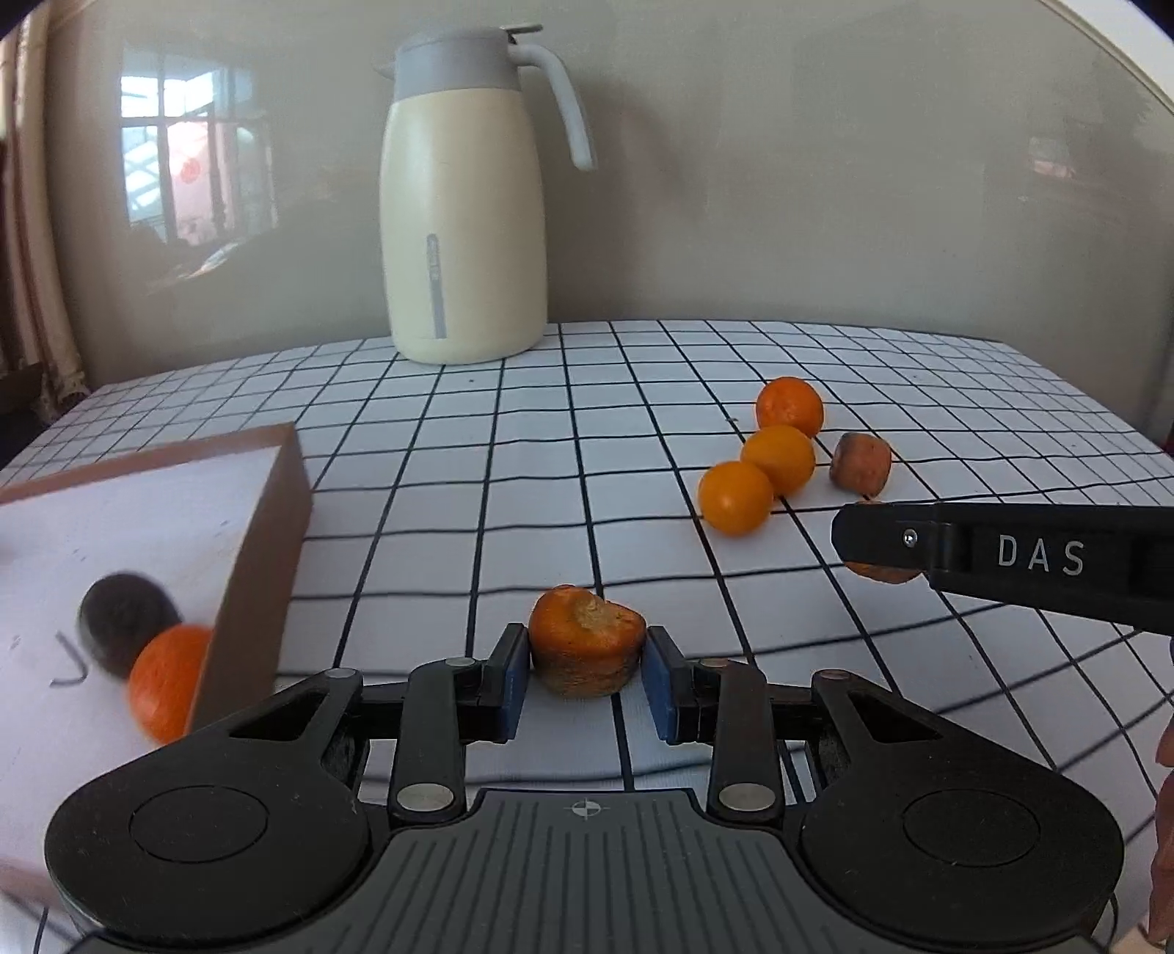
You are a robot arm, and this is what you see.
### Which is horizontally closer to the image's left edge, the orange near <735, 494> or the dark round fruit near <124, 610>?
The dark round fruit

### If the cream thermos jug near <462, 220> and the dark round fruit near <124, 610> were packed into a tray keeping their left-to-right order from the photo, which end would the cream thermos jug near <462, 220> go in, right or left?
Right

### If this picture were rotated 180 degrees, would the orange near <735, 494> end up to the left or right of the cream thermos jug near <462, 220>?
Left

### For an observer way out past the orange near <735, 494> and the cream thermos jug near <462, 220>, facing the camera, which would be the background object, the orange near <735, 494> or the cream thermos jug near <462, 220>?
The orange

